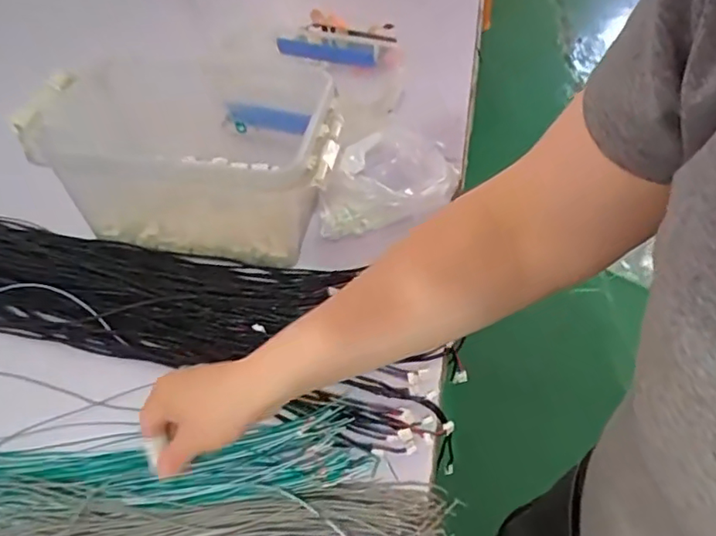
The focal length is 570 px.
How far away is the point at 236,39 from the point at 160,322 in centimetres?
46.5

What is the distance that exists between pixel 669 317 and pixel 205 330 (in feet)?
1.359

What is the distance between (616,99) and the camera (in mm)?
249

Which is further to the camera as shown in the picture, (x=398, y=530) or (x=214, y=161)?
(x=214, y=161)

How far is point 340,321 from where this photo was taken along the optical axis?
1.207 ft

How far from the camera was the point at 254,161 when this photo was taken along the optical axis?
0.699 metres

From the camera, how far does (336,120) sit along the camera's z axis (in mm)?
598

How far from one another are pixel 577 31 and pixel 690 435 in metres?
2.753

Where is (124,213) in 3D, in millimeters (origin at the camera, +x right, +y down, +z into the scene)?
(-234, -55, 570)

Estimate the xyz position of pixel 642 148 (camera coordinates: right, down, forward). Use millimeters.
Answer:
(124, -52, 248)

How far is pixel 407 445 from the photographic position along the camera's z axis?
471 millimetres

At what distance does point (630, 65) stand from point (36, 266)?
1.729 ft

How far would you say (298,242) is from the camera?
0.645m

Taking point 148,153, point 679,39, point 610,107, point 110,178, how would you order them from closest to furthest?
1. point 679,39
2. point 610,107
3. point 110,178
4. point 148,153

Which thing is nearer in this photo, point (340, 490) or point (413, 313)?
point (413, 313)

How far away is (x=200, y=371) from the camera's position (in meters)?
0.408

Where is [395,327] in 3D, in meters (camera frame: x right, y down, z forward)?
(0.024, 0.038, 0.365)

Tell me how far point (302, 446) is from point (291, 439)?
0.45 inches

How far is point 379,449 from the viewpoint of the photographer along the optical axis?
1.531ft

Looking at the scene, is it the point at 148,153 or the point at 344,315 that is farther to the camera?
the point at 148,153

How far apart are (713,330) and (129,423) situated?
44.2 cm

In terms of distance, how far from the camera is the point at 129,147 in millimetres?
642

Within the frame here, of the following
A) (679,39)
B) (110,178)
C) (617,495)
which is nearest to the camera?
(679,39)
